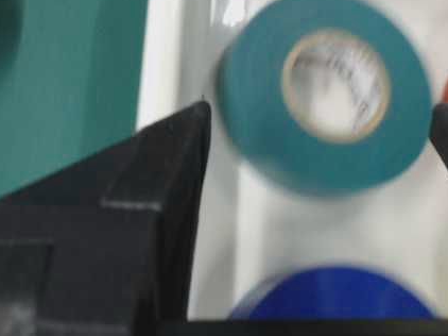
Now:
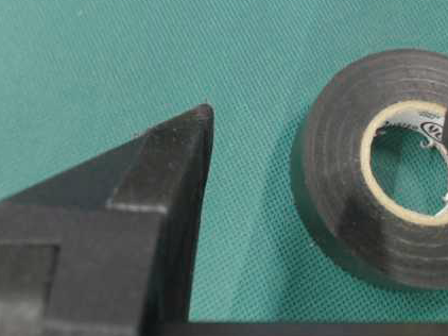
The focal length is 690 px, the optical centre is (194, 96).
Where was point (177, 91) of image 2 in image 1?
out of view
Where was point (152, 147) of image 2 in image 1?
on the gripper
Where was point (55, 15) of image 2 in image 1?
out of view
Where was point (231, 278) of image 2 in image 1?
out of view
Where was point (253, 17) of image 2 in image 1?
out of view
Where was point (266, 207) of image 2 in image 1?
out of view
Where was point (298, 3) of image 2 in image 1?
out of view
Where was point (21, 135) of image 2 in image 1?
out of view
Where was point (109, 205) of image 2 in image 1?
on the gripper
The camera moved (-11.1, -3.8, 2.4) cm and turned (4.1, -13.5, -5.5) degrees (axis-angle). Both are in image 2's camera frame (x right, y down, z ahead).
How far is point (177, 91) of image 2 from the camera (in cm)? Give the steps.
In image 1: out of view, so can't triangulate
Estimated depth ≈ 22.1 cm
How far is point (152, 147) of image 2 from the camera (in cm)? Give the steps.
In image 1: it moves with the camera, so can't triangulate
Estimated depth ≈ 11.7 cm
